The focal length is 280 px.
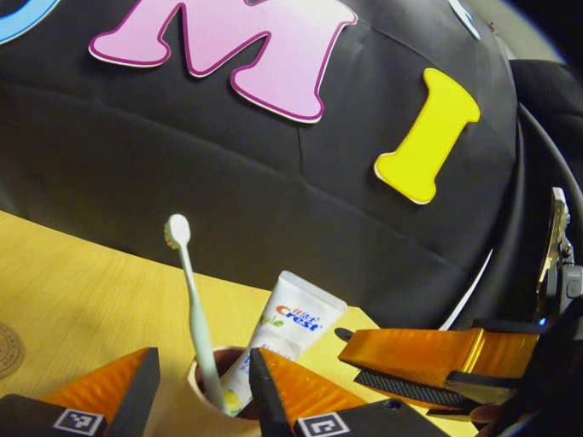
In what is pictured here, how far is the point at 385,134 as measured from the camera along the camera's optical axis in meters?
0.45

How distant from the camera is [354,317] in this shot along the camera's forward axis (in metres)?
0.56

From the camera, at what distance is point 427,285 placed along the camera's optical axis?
24.72 inches

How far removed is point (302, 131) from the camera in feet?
1.30

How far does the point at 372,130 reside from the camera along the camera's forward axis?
43.5 centimetres

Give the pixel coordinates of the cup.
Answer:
(198, 428)

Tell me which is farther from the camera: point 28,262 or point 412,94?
point 412,94

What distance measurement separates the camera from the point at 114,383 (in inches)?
2.99

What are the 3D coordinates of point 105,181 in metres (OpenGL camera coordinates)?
(-0.271, 0.068, -0.334)

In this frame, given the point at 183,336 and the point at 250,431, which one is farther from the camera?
the point at 183,336

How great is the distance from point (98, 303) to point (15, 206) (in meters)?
0.29

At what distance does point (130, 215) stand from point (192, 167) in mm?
135

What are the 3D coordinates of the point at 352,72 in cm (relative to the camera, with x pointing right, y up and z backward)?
(12.0, 26.9, -38.9)

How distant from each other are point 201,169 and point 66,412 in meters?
0.37

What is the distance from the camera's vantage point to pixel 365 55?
386 millimetres

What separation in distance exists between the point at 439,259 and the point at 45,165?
0.83m

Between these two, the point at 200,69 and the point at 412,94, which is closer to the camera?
the point at 200,69

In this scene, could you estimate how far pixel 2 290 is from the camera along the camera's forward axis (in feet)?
0.54
